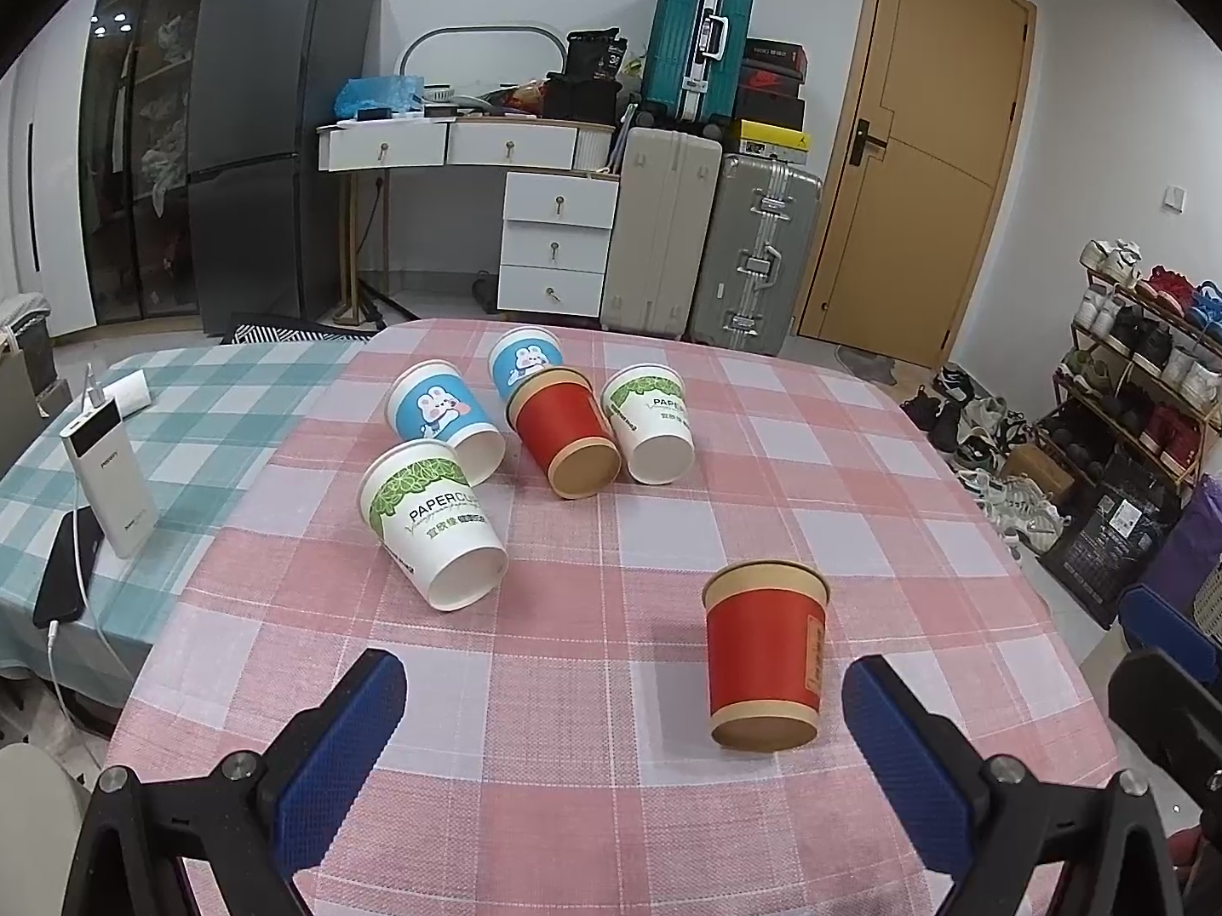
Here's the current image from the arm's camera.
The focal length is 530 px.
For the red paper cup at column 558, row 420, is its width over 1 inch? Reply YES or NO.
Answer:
YES
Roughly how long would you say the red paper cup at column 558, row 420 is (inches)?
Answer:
4.1 inches
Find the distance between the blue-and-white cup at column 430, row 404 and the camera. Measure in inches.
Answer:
14.2 inches
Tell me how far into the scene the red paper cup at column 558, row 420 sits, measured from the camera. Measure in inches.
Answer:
14.9 inches
